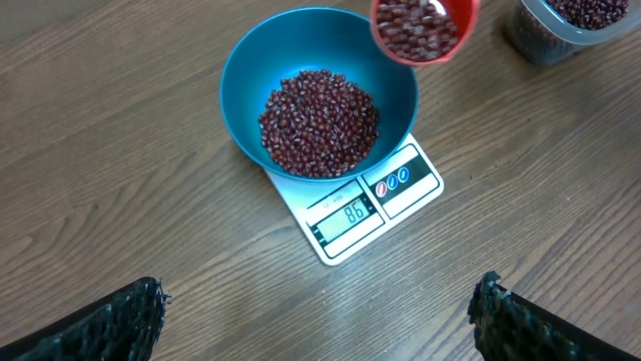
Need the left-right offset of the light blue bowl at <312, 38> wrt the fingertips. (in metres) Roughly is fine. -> Maybe 0.01 m left.
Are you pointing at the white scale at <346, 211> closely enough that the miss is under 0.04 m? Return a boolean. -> false
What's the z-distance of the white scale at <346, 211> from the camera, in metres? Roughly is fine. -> It's roughly 0.33 m from the lens.
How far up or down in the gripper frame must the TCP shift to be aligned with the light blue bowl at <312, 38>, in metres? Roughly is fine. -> Go 0.06 m up.
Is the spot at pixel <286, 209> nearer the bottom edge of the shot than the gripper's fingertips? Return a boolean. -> False.
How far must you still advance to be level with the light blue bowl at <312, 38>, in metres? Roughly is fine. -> Roughly 0.28 m.
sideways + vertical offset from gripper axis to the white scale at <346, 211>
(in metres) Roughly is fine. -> It's 0.02 m right and 0.10 m down.
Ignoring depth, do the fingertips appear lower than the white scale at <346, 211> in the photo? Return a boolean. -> True.
